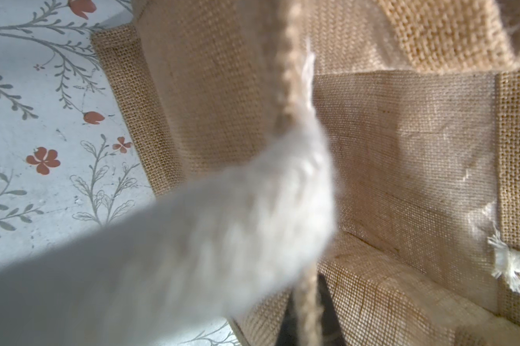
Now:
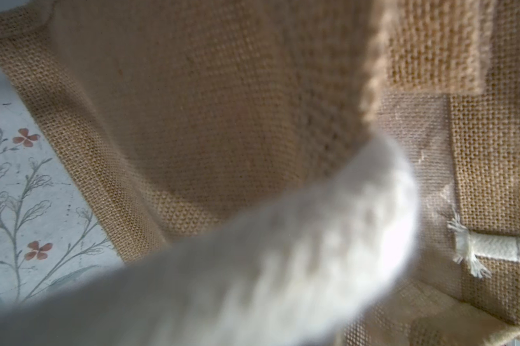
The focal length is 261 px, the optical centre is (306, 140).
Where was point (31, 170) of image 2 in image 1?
[123, 173]
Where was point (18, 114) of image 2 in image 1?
[118, 125]
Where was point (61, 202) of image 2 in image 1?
[142, 202]
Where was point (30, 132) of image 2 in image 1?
[126, 140]
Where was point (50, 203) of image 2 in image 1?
[134, 202]
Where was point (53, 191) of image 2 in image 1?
[138, 192]
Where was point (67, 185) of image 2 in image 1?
[148, 187]
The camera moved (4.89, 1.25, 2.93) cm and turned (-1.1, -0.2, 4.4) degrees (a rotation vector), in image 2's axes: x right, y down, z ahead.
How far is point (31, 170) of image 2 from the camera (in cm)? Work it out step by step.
Same point in image 1: (123, 173)
Lens distortion: small
Without the rotation = (123, 173) rotated by (1.1, 0.2, -4.4) degrees = (128, 182)
Disparity in x = 128 - 31 = 97 px
Pixels from centre = 128 - 306 = -178 px
Depth = (focal length · move right - pixels from centre · move ahead) / disparity = (261 · 4.89 - (-178) · 2.93) / 97 = (1276.29 - (-521.54)) / 97 = 1797.83 / 97 = 18.5 cm
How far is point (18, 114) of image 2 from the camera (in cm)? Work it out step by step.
Same point in image 1: (118, 125)
Lens distortion: small
Without the rotation = (118, 125) rotated by (1.1, 0.2, -4.4) degrees = (118, 134)
Disparity in x = 118 - 18 = 100 px
Pixels from centre = 118 - 306 = -188 px
Depth = (focal length · move right - pixels from centre · move ahead) / disparity = (261 · 4.89 - (-188) · 2.93) / 100 = (1276.29 - (-550.84)) / 100 = 1827.13 / 100 = 18.3 cm
